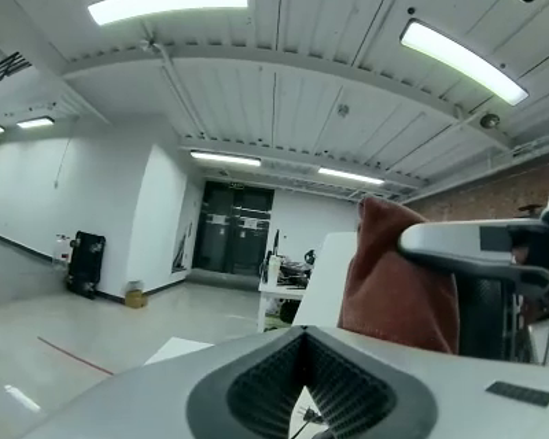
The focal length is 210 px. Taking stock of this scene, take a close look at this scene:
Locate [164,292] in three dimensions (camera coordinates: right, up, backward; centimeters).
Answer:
(-204.0, -131.5, -348.7)

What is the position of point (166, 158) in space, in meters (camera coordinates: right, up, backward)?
(-1.836, 1.035, -3.314)

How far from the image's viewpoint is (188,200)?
4.49 m

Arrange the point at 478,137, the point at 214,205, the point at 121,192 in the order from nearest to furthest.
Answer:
the point at 478,137
the point at 121,192
the point at 214,205

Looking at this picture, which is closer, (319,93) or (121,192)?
(319,93)

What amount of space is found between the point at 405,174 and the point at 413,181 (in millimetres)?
226

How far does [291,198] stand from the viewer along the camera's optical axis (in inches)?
184.04

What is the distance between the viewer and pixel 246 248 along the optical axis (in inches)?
180.85

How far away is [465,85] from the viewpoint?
134.6 cm

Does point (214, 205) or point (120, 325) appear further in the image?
point (214, 205)

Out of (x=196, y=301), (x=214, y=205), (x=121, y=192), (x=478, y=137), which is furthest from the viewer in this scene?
(x=214, y=205)

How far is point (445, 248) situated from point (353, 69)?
86.96 inches

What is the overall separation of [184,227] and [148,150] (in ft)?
6.71

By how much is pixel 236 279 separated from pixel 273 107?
3520 millimetres

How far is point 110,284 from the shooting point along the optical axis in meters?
2.52

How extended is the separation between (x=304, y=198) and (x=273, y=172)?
3.067ft

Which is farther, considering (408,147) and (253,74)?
(408,147)

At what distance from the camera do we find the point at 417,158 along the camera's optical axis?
2888 mm

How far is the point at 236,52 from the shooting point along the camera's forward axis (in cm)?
165.4

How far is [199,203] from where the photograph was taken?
476.8cm

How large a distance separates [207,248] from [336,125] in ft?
12.03

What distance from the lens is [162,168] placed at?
3247 millimetres

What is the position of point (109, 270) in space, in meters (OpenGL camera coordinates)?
(-2.373, -0.703, -2.544)
